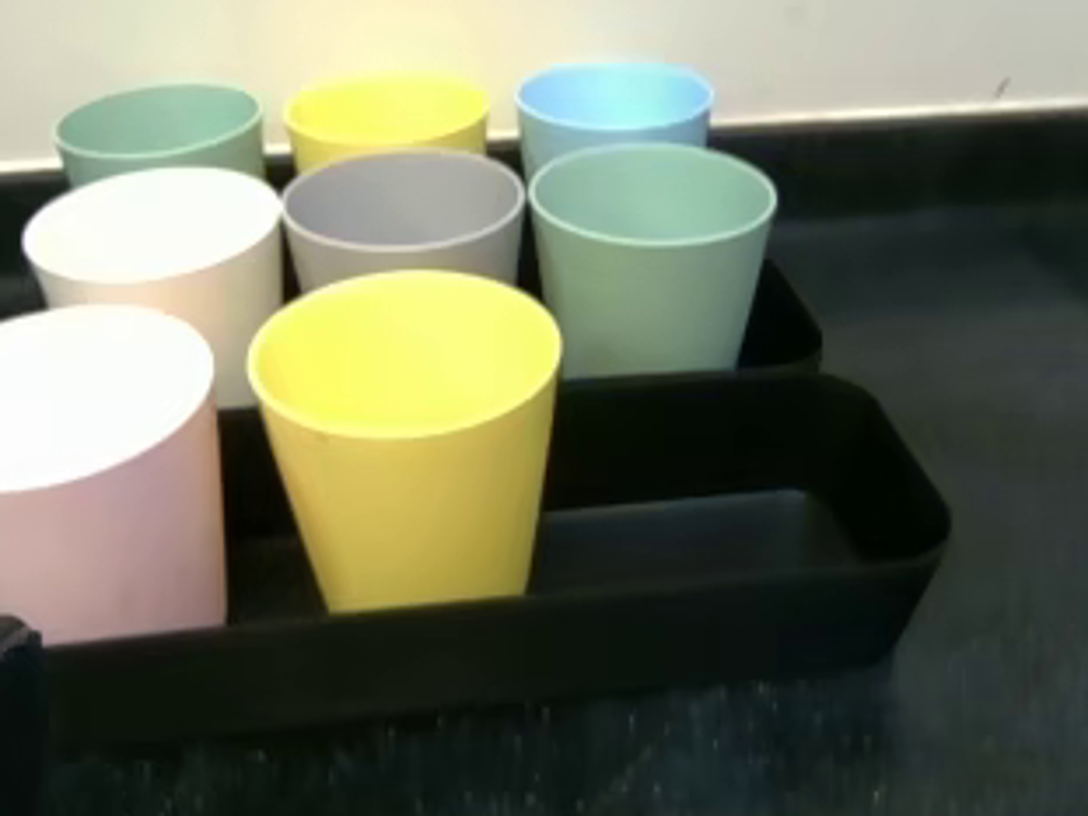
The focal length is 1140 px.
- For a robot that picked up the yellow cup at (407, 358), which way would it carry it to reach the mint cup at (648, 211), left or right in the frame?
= right
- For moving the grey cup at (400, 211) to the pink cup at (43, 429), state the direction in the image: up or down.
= down
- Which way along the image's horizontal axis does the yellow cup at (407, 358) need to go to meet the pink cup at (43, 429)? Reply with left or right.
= left
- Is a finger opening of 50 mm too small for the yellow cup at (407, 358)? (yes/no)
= Yes
